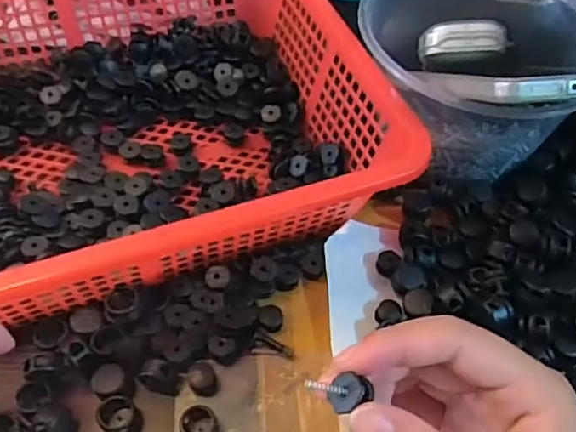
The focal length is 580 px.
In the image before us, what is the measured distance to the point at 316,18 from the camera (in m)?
0.371

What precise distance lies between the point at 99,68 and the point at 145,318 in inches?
7.44

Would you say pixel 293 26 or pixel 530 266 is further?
pixel 293 26

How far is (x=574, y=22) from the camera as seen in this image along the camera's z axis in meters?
0.357

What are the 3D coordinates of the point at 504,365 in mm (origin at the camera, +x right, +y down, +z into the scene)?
(76, 52, 197)

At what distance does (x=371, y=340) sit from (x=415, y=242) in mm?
141

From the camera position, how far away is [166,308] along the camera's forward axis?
306mm

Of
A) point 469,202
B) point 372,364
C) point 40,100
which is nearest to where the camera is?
point 372,364

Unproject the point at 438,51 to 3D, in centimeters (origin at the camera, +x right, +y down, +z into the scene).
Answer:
(9.6, -10.3, 37.2)

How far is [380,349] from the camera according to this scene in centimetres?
19.4

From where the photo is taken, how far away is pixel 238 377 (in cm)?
29.1

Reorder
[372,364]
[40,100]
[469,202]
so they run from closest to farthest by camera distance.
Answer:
[372,364] → [469,202] → [40,100]

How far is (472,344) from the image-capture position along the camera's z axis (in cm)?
19.7

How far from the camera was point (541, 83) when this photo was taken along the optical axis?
25.4cm

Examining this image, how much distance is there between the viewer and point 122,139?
0.376m

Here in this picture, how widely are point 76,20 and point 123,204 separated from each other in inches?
5.50

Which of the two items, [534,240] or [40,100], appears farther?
[40,100]

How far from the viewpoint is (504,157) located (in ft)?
1.126

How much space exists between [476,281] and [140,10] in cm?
27.9

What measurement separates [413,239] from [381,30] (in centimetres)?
13.1

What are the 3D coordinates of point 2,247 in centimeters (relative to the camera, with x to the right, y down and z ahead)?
(-14.6, 1.7, 30.8)

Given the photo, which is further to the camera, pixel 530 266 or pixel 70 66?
pixel 70 66
